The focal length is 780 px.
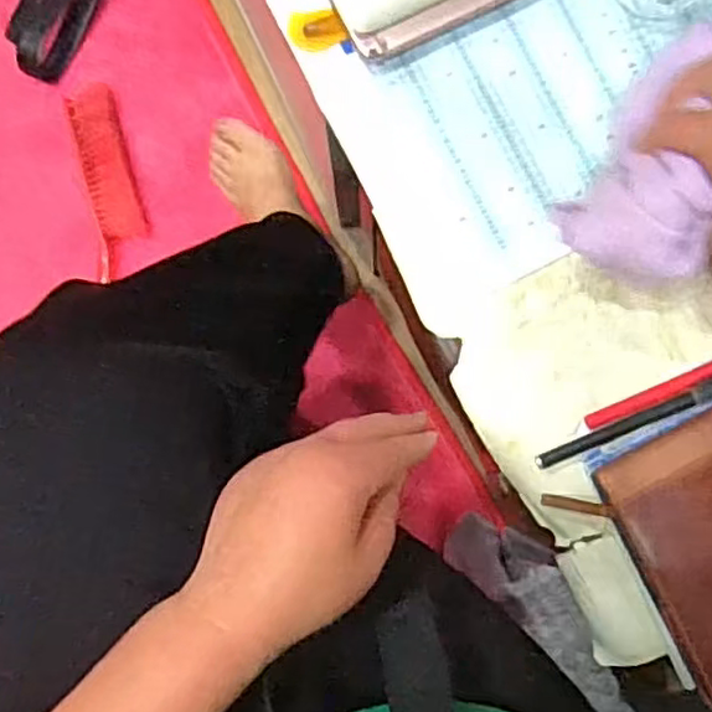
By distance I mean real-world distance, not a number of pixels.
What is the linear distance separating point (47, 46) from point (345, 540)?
3.284 ft

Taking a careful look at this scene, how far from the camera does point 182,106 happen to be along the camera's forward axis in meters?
1.085

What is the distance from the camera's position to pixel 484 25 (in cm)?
47.7

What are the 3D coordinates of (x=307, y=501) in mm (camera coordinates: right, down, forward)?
(-21, 65, 350)

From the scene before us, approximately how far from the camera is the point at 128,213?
1.057 metres

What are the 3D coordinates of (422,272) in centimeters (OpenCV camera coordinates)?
(4.1, -5.0, 46.5)

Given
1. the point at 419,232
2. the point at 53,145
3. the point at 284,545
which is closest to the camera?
the point at 284,545

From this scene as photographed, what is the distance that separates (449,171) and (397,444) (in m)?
0.172

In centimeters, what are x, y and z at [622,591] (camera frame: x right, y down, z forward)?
(15.5, 13.7, 44.0)

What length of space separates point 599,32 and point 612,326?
18.7 cm

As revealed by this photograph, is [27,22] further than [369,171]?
Yes

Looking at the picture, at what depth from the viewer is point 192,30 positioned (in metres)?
1.100

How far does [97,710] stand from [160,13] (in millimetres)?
1012

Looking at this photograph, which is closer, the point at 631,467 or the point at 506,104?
the point at 631,467

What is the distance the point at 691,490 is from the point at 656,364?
8.1 centimetres

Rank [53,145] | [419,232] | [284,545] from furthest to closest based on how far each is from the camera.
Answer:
[53,145], [419,232], [284,545]

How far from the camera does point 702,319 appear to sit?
0.455 m

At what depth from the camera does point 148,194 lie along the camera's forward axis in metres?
1.069

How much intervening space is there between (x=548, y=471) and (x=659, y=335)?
107 mm

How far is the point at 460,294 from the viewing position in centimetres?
46.1

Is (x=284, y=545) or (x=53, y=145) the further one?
(x=53, y=145)

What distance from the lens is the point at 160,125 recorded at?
108.5 cm

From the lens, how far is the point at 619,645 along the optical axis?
44.4cm
